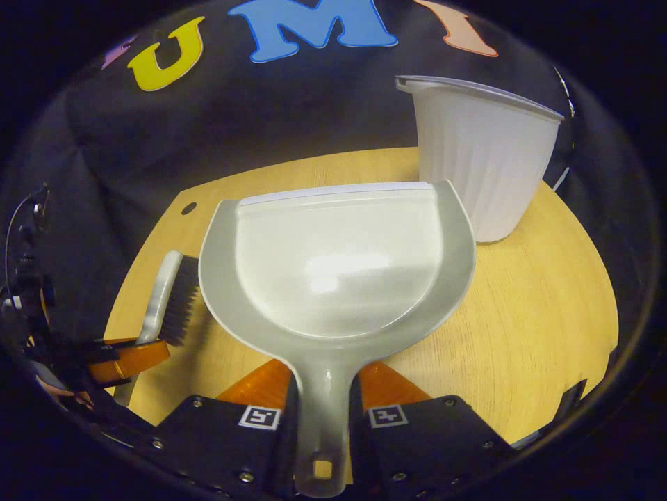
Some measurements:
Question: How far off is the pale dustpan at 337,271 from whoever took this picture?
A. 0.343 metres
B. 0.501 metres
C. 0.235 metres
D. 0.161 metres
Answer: D

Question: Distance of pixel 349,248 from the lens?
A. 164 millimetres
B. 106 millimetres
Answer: A

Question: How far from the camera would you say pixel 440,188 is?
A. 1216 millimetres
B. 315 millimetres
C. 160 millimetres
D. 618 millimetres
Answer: C

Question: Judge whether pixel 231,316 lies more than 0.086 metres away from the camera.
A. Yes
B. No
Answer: A

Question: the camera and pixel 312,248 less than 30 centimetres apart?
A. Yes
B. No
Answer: A

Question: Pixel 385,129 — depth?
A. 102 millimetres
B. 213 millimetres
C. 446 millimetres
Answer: C

